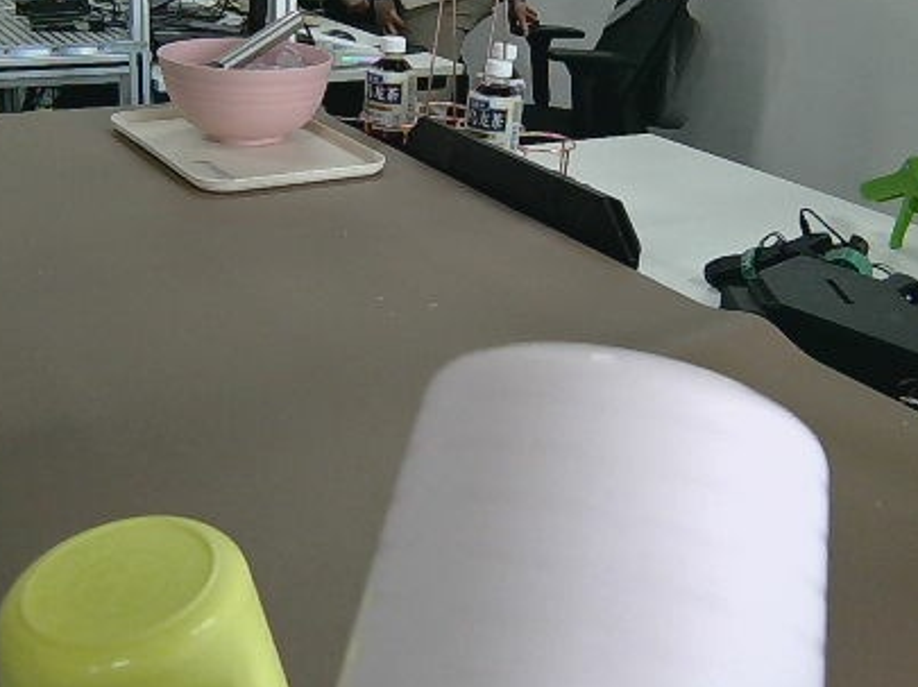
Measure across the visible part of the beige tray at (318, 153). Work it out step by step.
Actual size ≈ 26.5 cm
Edge pixels: (139, 145), (383, 164)
Apparent size = √((383 − 139)² + (164 − 145)²) = 245 px
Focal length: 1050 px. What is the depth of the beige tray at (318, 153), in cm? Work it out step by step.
Depth = focal length × actual size / apparent size = 1050 × 26.5 / 245 = 113.6 cm
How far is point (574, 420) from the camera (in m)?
0.126
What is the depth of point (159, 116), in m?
1.277
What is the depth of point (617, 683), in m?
0.109
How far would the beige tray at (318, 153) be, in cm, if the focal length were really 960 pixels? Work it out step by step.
Depth = focal length × actual size / apparent size = 960 × 26.5 / 245 = 103.8 cm
